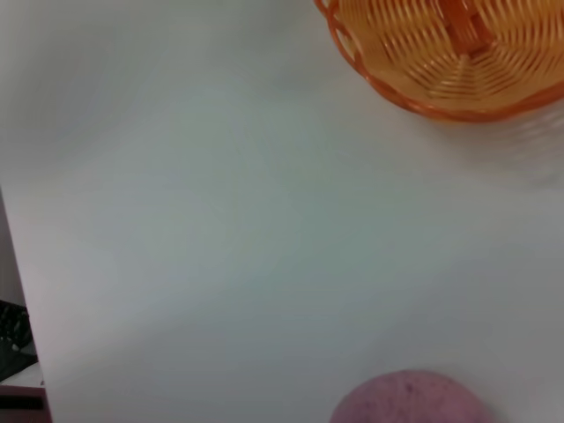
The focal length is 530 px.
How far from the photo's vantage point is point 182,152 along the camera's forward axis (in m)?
0.310

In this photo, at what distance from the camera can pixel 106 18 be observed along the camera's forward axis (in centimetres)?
36.6

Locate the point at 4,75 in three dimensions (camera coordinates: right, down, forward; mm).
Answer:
(-197, -96, 376)

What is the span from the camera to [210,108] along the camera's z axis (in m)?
0.315

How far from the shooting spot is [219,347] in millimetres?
262

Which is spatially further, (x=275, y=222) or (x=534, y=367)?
(x=275, y=222)

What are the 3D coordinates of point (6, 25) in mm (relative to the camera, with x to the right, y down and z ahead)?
(-206, -137, 394)

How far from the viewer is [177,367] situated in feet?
0.870

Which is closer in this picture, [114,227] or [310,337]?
[310,337]

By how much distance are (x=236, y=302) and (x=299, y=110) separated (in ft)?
0.364

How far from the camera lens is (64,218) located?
1.041 ft

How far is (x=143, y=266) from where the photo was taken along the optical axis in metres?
0.291

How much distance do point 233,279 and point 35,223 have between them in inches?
5.33

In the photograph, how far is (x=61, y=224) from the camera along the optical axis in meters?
0.317

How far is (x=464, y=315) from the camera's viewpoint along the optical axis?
235 millimetres

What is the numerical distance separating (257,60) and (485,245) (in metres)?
0.167

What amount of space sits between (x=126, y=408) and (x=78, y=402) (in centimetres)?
2.8

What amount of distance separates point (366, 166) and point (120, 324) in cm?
15.3

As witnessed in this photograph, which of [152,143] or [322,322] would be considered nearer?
[322,322]

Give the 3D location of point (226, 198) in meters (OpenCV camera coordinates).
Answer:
(-0.033, -0.008, 0.291)

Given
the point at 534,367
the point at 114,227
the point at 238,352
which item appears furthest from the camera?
the point at 114,227

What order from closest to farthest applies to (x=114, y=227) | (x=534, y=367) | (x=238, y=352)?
1. (x=534, y=367)
2. (x=238, y=352)
3. (x=114, y=227)

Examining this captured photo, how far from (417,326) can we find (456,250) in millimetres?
39
